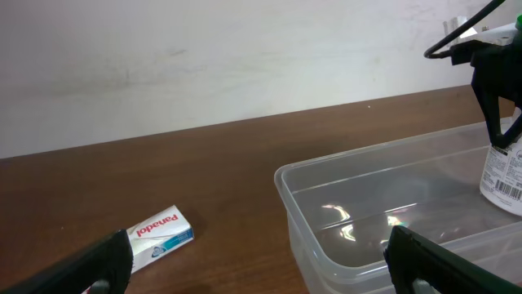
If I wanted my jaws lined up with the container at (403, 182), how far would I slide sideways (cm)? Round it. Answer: 17 to the right
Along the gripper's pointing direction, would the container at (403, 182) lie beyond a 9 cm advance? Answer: yep
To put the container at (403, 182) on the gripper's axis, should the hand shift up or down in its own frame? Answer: down
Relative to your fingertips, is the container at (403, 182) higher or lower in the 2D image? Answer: higher
